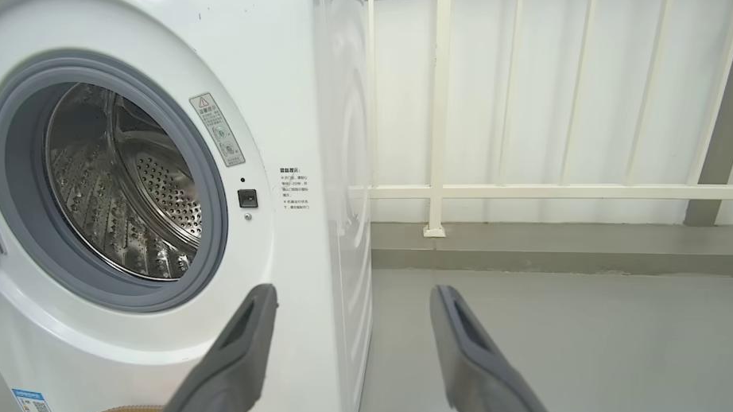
### If I'm looking through this camera, how far away is the white railing at (587, 192), in m? No need to be exact. Digits only. If it isn't there, say "missing".
1.2

### Give a pixel on the white washing machine, and its distance along the optical axis in m. If it isn't there, say "missing".
(308, 106), 0.4 m

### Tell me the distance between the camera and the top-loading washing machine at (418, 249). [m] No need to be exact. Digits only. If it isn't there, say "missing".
missing

